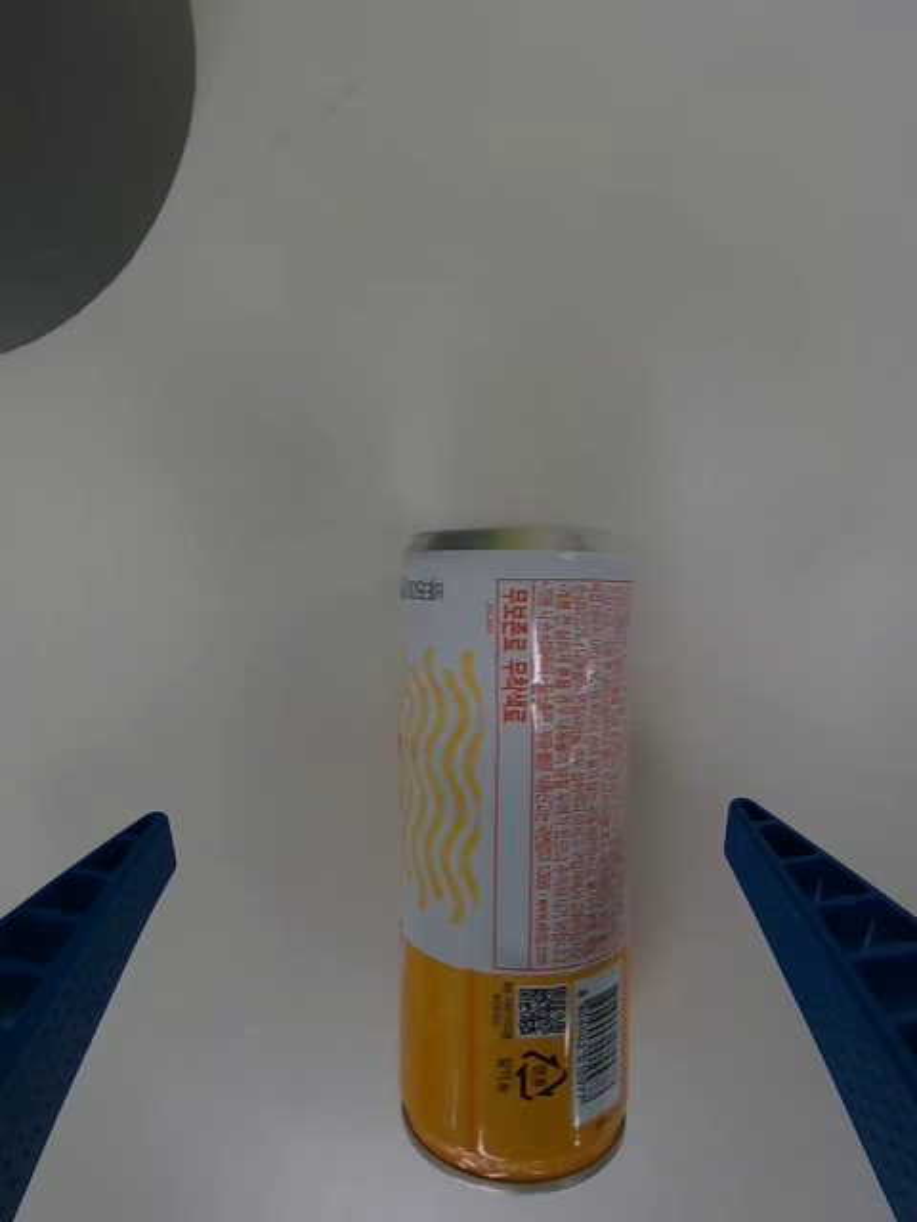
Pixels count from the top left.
How far back from the lens is the slim can?
A) 23.1 centimetres B) 9.3 centimetres C) 14.7 centimetres D) 5.9 centimetres
Answer: C
Please work out how wide the slim can is.
A) 4.8 centimetres B) 10.7 centimetres C) 7.1 centimetres D) 3.2 centimetres
Answer: A
How long is the slim can in reality?
A) 28.8 centimetres B) 13.1 centimetres C) 6.0 centimetres
Answer: B
